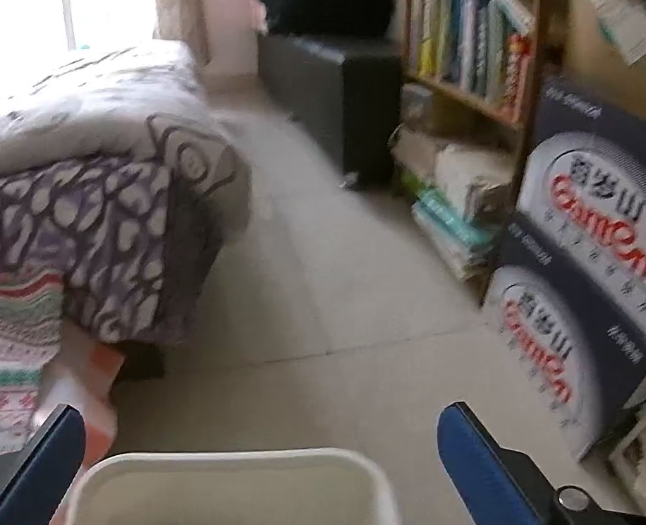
(1) depth from camera for point (371, 391)
Use centimeters. Roughly is fine. Don't use digits.
Solution: sixty-seven centimetres
(2) i need the depth for point (317, 302)
Use centimeters. Roughly is fine. Don't use digits.
Solution: eighty-four centimetres
(3) Distance of point (553, 238) from the lens (centimeters)? Roughly is fine. Don't use digits.
Solution: sixty-one centimetres
(4) How far is point (337, 137) from point (317, 302) (centimeters)? Roughly is fine. Don't use digits.
Solution: fifty-four centimetres
(5) Any idea how far point (371, 391) is from point (55, 97) (centimeters)? Roughly is fine. Don't use digits.
Solution: seventy centimetres
